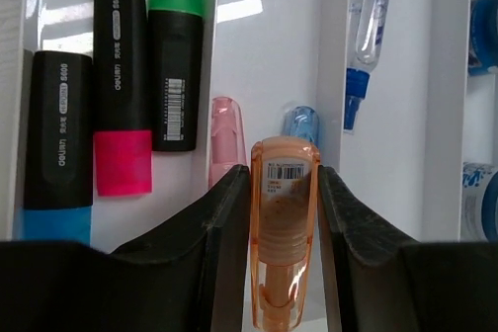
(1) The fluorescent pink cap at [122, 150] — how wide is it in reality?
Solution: 2.5 cm
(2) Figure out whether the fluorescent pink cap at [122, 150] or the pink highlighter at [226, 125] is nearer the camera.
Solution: The fluorescent pink cap
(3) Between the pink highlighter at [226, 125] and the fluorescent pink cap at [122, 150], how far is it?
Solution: 5.6 cm
